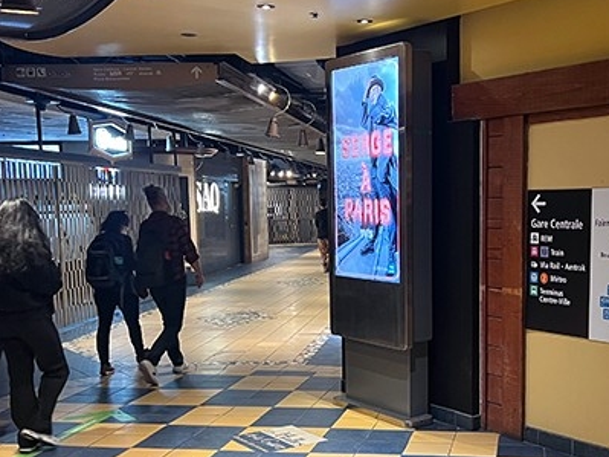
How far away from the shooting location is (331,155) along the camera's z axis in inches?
204

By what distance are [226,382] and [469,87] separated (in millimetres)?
3440

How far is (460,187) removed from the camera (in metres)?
4.59

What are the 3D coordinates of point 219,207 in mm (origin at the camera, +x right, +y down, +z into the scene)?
(-1907, -495, 15940)

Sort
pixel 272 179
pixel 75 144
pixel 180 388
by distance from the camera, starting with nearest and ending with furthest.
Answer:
pixel 180 388 → pixel 75 144 → pixel 272 179

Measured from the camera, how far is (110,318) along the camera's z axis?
22.0 feet

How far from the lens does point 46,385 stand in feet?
15.6

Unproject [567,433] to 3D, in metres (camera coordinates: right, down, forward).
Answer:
(1.65, 1.30, 4.04)

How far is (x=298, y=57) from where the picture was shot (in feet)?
20.1

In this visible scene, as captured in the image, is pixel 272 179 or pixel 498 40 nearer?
pixel 498 40

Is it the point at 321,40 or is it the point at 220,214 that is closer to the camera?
the point at 321,40

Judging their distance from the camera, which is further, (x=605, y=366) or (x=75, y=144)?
(x=75, y=144)

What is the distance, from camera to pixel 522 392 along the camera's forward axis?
4300mm

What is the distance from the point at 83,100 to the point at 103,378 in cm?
370

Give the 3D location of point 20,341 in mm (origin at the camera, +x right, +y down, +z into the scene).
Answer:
(-1822, 737, 4734)

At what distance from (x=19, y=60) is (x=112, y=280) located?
90.2 inches

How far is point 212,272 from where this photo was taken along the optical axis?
15.7 meters

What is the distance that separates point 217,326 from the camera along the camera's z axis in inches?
359

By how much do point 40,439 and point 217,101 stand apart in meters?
4.11

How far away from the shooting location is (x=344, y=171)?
5106 mm

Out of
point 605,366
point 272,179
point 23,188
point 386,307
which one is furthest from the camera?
point 272,179

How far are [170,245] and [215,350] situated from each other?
1771 mm

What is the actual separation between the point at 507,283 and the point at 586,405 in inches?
36.2
